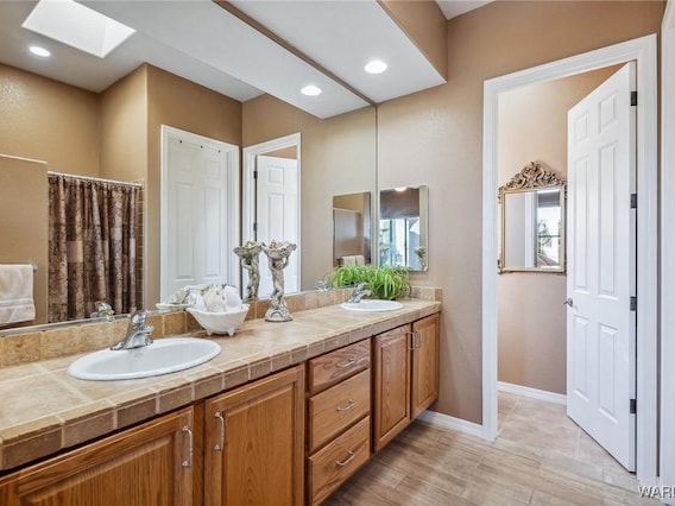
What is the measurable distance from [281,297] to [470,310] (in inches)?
53.1

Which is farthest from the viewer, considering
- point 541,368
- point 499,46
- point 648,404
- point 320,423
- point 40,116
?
point 541,368

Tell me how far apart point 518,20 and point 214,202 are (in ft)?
7.32

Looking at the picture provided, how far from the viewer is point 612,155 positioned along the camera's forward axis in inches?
85.9

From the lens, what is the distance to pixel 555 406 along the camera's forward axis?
2911mm

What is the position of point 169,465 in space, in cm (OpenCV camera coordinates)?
(-46, 58, 97)

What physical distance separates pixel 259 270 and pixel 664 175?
2107 mm

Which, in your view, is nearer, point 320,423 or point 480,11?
point 320,423

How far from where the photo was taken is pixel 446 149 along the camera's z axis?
8.48ft

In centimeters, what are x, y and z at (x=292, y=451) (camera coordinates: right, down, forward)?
(-17, 77, 139)

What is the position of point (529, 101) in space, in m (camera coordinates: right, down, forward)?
(1.65, -1.30, 3.16)

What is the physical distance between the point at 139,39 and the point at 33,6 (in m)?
0.37

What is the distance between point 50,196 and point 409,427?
2.47m

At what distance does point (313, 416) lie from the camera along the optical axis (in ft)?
4.90

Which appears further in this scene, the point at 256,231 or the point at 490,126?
the point at 490,126

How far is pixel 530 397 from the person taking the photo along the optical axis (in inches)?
121

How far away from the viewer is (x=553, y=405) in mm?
2932

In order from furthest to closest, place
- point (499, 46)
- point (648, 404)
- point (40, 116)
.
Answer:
point (499, 46) → point (648, 404) → point (40, 116)

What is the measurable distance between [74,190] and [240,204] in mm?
769

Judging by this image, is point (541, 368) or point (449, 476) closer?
point (449, 476)

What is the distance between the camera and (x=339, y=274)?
2.70 m

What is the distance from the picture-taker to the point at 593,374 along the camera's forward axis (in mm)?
2380

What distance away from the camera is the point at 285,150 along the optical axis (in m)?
2.21
